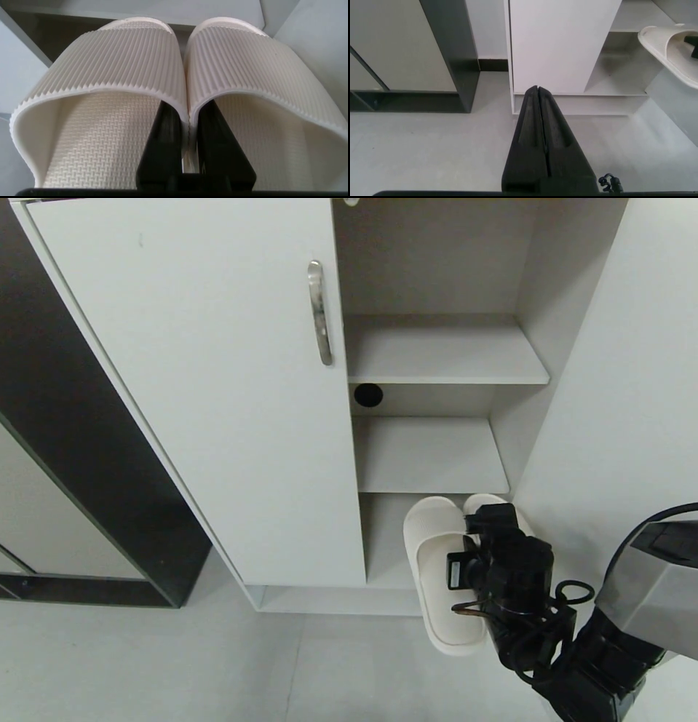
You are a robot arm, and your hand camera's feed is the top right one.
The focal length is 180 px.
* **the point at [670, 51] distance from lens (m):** 0.408
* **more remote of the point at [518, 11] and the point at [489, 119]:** point at [489, 119]
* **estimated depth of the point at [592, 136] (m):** 0.641
